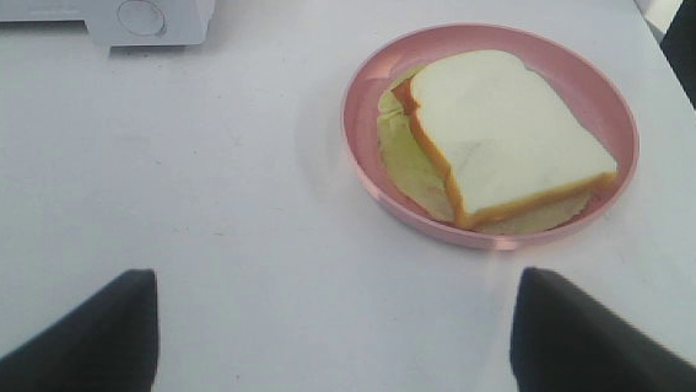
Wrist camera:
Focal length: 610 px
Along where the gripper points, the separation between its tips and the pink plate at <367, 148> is 13 inches.
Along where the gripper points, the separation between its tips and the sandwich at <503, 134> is 11 inches.
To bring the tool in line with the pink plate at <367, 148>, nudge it right.
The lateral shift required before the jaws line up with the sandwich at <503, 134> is 5 inches right.
